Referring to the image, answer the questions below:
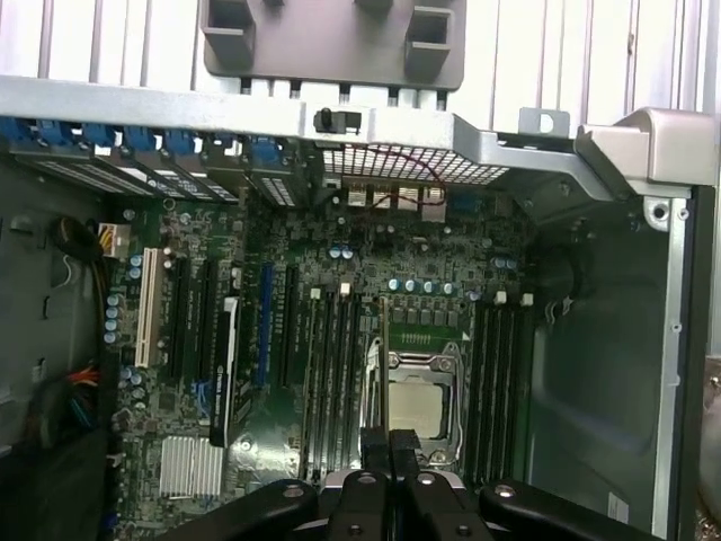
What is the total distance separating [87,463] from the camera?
281mm

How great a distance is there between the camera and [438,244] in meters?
0.341

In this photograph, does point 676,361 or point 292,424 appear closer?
point 676,361

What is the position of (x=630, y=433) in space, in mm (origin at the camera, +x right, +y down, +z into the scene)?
(134, 77, 218)

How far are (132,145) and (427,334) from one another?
0.755 feet

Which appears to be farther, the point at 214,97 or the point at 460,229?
the point at 460,229

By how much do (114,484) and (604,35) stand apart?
52.7 cm

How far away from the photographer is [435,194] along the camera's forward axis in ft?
1.023

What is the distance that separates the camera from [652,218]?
7.76 inches

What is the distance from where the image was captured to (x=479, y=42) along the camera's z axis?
365mm

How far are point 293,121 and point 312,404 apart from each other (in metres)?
0.216

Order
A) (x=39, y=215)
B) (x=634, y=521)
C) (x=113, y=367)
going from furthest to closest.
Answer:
1. (x=113, y=367)
2. (x=39, y=215)
3. (x=634, y=521)

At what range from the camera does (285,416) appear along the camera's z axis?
0.333 m

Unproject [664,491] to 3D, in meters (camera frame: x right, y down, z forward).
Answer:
(0.134, 0.094, 0.193)

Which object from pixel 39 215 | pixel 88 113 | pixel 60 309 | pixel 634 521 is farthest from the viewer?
pixel 60 309

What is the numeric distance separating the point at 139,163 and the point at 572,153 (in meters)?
0.220

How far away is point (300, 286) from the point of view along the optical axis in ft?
1.101

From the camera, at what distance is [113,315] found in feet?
1.051

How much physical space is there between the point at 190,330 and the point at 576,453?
27.5 cm

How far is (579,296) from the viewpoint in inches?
11.30

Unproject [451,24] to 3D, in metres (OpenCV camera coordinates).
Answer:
(0.067, -0.182, 0.319)

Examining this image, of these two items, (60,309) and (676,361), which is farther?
(60,309)

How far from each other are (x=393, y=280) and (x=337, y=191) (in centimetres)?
7.9
